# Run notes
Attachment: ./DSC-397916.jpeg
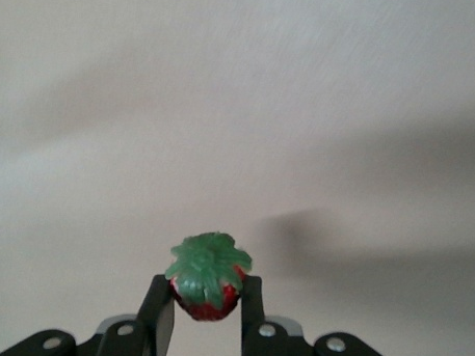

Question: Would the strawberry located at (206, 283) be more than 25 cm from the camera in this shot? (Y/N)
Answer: N

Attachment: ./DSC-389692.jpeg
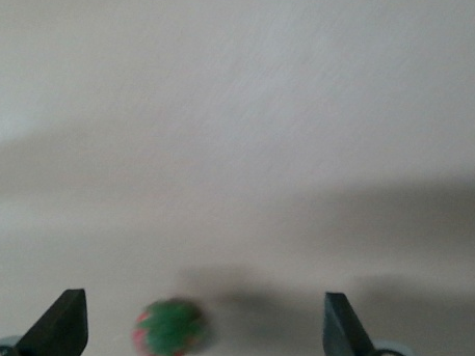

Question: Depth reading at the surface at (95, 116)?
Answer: 22.8 cm

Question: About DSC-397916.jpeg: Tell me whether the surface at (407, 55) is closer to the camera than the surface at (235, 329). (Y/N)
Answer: Y

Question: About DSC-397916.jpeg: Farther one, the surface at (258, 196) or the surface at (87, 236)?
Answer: The surface at (87, 236)

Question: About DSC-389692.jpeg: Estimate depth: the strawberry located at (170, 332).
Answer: 20.7 cm

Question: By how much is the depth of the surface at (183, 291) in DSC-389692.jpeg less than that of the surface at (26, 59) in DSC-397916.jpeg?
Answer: 3.4 cm

